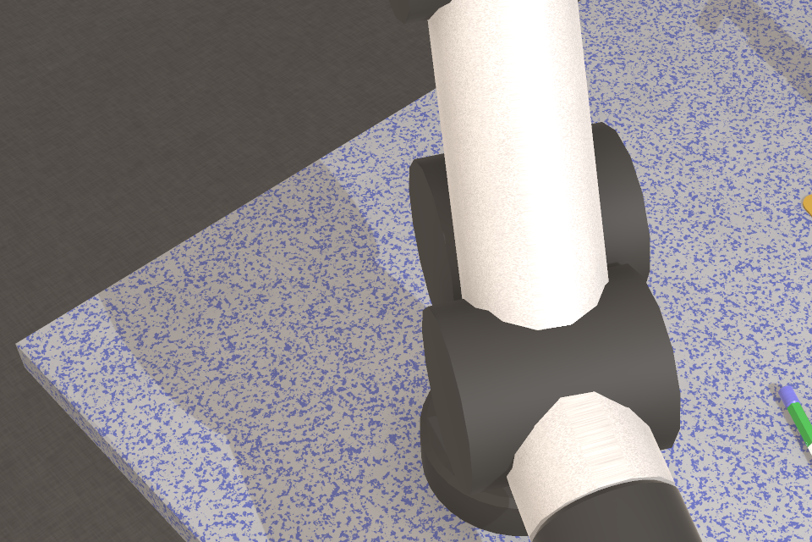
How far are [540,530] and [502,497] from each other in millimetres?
167

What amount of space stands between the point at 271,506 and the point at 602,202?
11.17 inches

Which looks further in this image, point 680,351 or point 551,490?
point 680,351

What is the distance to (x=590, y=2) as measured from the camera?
108.5cm

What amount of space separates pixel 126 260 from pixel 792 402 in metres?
1.47

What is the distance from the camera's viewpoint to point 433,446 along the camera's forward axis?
0.73 meters

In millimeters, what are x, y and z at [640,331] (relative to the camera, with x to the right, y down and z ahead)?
(101, 26, 563)

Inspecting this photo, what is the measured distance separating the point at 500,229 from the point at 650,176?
400mm

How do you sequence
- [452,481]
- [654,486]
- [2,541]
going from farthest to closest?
[2,541] > [452,481] > [654,486]

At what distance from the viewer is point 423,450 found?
74.1 cm

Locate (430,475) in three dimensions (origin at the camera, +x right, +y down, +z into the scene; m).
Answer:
(0.014, 0.116, 0.742)

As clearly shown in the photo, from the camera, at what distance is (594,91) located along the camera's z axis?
1.00 meters

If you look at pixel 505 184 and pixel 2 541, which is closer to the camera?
pixel 505 184

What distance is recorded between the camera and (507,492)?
712 mm

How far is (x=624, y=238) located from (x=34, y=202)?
173.9 centimetres

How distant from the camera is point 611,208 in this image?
0.60m

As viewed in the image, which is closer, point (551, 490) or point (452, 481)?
point (551, 490)

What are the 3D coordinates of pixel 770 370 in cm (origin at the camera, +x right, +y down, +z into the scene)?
(22.5, 6.1, 80.6)

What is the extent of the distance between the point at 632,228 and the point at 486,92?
10.1 centimetres

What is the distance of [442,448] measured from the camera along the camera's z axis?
0.73 metres

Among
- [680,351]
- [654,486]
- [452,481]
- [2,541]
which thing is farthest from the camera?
[2,541]

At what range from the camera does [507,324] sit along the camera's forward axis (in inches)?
22.24

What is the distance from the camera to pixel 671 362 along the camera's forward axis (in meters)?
0.56
